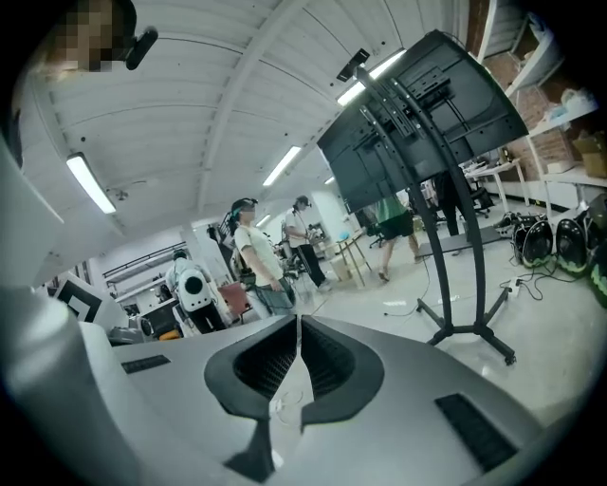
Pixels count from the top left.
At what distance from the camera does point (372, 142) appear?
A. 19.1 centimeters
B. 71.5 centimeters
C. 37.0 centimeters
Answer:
B
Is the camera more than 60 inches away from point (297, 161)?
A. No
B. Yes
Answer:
B
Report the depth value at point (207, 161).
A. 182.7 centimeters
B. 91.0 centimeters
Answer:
A
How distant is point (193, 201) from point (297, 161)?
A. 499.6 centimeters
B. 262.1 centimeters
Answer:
B
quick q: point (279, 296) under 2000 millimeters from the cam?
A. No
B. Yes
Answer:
B
